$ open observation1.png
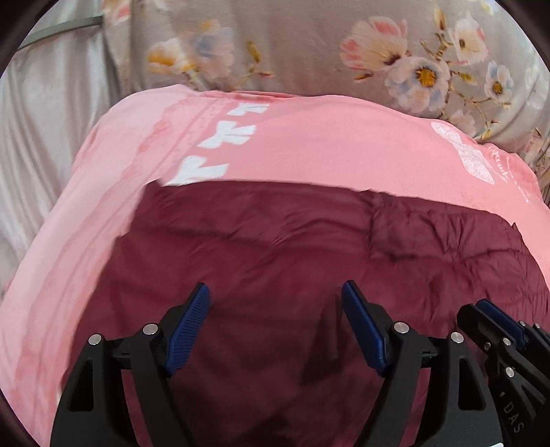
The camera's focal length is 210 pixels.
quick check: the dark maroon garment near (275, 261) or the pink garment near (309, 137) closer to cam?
The dark maroon garment.

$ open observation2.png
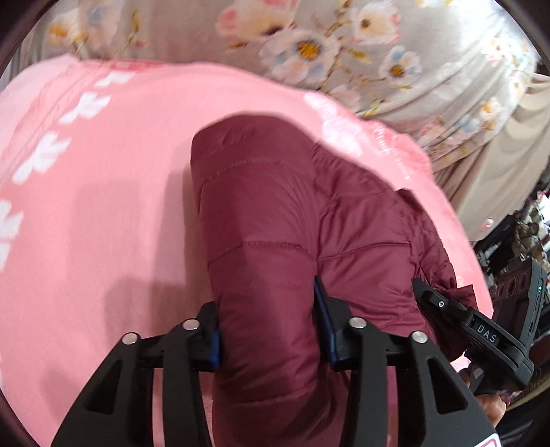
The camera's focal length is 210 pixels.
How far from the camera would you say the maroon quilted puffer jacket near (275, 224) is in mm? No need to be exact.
106mm.

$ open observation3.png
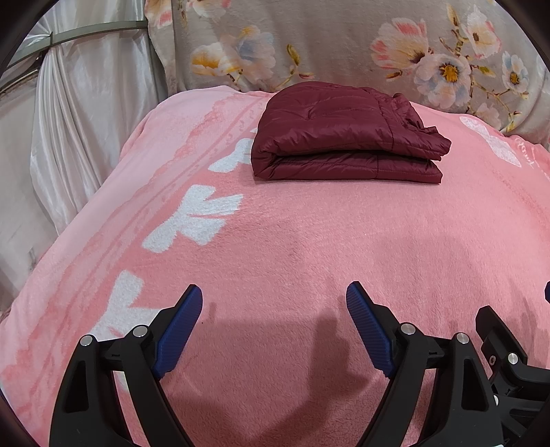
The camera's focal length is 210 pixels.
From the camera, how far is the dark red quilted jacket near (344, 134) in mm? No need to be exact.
199mm.

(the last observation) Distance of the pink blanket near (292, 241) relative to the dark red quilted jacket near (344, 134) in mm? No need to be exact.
126mm.

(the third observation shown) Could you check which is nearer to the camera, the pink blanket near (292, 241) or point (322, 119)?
The pink blanket near (292, 241).

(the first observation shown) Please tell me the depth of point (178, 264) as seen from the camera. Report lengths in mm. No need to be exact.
136mm.

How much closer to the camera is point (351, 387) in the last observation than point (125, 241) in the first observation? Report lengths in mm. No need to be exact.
52mm.

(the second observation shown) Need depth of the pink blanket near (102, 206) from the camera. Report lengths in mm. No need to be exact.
170mm.

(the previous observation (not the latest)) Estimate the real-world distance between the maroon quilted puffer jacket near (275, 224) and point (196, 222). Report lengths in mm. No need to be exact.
128mm.

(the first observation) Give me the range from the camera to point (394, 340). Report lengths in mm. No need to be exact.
63mm.

